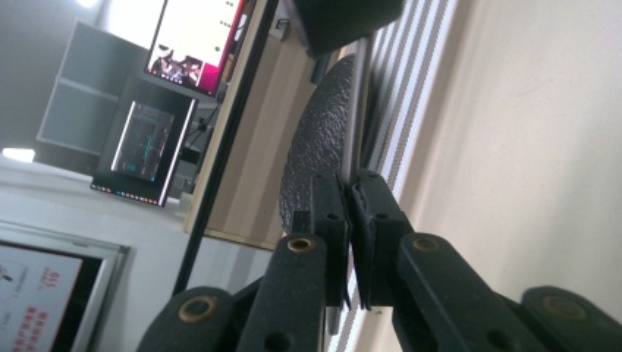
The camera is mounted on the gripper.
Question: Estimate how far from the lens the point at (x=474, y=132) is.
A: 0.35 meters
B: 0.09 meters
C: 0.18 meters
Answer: C

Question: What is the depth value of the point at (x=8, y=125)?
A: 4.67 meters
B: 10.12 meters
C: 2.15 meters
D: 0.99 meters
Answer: C

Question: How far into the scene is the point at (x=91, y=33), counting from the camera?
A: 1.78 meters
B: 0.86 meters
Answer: A

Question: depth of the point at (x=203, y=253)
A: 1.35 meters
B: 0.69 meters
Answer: A

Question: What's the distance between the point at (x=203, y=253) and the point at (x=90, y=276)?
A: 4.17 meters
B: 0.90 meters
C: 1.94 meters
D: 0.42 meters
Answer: D

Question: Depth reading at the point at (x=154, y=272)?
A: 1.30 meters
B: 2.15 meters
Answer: A

